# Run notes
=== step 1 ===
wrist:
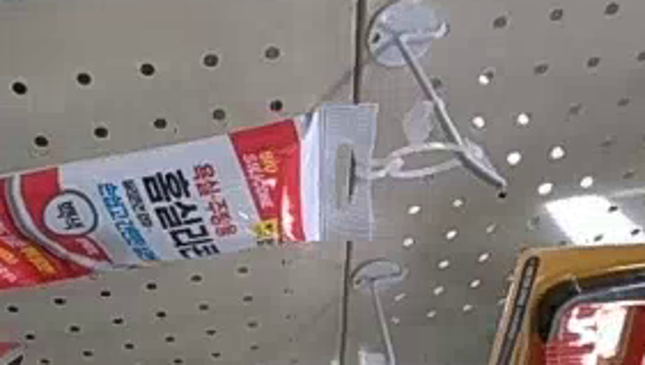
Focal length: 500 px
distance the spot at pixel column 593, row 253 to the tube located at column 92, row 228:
245 mm
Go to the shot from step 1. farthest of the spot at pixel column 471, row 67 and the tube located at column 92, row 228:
The spot at pixel column 471, row 67
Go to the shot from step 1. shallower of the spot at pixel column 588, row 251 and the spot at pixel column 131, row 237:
The spot at pixel column 131, row 237
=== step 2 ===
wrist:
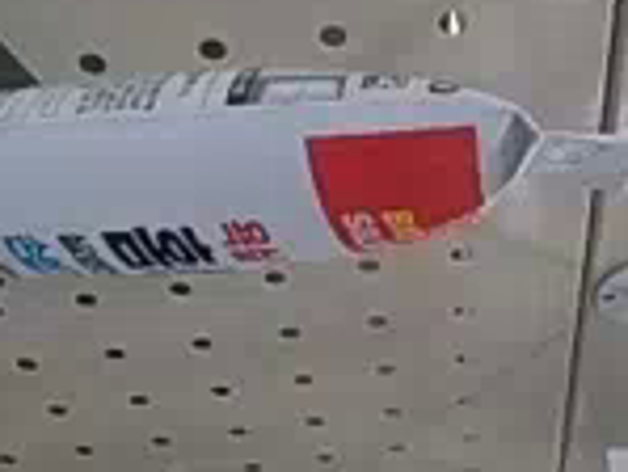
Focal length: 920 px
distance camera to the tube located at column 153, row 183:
106 mm
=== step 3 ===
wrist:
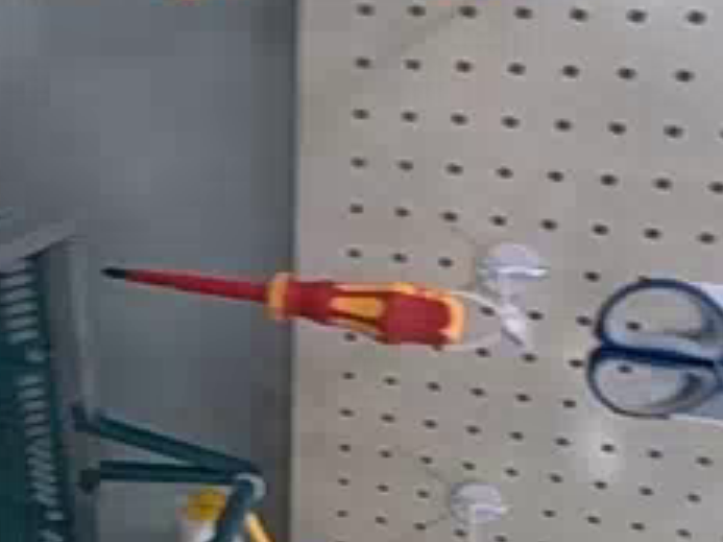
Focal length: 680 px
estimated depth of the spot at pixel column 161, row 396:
542 mm
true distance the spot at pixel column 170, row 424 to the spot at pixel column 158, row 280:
222 mm
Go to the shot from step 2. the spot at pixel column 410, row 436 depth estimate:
363 mm
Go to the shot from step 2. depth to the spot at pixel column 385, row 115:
99 mm
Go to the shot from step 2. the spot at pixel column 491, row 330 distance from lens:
311 mm
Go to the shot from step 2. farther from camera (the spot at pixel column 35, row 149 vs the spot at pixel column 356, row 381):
The spot at pixel column 356, row 381
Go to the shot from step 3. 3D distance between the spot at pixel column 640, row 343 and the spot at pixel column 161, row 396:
370 mm
